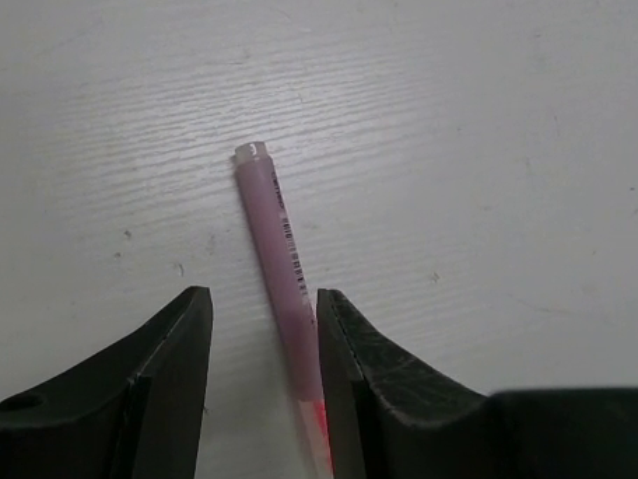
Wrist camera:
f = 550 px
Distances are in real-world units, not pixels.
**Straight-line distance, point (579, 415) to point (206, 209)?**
They're about 14.6 cm apart.

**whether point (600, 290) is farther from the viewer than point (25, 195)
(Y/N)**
Y.

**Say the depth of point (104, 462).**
That's 6.2 cm.

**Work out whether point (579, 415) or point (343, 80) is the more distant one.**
Point (343, 80) sits farther back.

